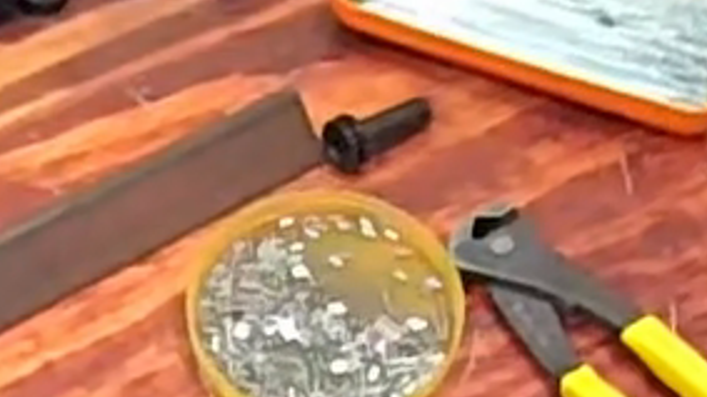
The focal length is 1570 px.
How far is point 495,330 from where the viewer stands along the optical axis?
0.486m

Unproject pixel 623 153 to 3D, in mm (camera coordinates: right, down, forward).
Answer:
(91, -15, 535)

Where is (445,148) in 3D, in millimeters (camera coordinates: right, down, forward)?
(31, -17, 529)

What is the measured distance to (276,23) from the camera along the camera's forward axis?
567 millimetres

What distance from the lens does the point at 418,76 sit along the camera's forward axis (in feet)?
1.814

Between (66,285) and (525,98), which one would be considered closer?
(66,285)

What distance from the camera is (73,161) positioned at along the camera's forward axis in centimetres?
52.4

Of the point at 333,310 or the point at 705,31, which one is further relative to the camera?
the point at 705,31

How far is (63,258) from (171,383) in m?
0.056

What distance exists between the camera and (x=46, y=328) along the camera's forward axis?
0.482 meters

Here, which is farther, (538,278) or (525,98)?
(525,98)

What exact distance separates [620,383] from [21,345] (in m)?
0.185

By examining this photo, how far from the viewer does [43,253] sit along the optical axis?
0.492m

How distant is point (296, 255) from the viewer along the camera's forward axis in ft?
1.639

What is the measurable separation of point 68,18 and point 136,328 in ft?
0.458

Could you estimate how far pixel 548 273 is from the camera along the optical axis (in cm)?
49.0

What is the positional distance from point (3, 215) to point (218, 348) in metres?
0.090

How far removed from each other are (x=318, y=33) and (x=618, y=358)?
0.543 feet

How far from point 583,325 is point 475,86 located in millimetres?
107

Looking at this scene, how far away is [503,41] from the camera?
55.9 cm

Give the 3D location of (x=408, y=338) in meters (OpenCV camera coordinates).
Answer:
(0.017, 0.043, 0.480)
